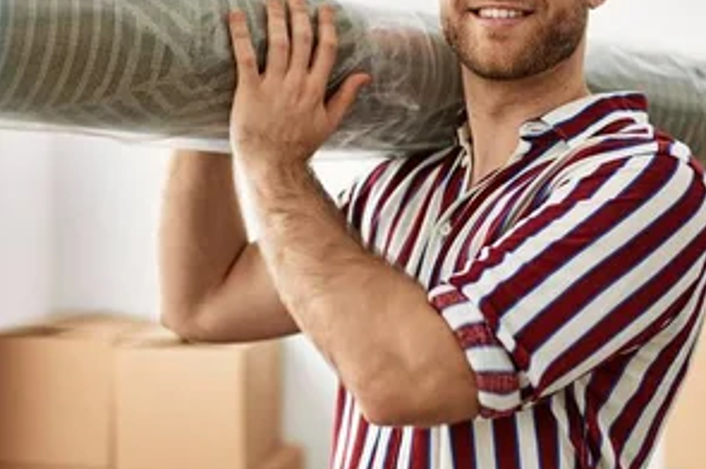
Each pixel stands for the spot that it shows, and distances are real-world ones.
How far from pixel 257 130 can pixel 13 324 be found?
2231 millimetres

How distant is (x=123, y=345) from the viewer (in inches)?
118

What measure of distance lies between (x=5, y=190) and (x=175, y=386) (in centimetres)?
65

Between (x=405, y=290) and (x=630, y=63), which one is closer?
(x=405, y=290)

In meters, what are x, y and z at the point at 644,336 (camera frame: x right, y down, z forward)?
(0.25, 0.09, 1.08)

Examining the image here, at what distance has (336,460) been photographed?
127 cm

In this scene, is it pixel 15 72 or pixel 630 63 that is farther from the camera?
pixel 630 63

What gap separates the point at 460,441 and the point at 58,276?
8.16 feet

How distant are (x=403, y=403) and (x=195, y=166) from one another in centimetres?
49

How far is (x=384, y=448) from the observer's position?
1157 millimetres

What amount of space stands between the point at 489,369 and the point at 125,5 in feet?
1.33

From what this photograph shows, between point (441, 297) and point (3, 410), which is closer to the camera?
point (441, 297)

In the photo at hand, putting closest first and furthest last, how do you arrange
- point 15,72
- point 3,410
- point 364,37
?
1. point 15,72
2. point 364,37
3. point 3,410

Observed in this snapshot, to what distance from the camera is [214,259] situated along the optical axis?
1437 millimetres

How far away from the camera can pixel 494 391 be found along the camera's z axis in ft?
3.31

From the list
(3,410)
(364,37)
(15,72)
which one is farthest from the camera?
(3,410)

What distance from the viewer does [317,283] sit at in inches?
41.3

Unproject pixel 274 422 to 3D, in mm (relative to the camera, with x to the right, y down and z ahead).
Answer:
(-193, 463, 3226)

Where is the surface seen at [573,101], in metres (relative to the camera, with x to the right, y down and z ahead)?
(0.20, -0.12, 1.19)

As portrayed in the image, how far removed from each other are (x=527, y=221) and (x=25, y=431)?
7.36ft

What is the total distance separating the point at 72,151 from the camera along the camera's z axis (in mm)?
3405

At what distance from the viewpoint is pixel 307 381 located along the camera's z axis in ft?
10.9

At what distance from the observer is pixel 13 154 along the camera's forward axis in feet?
10.5
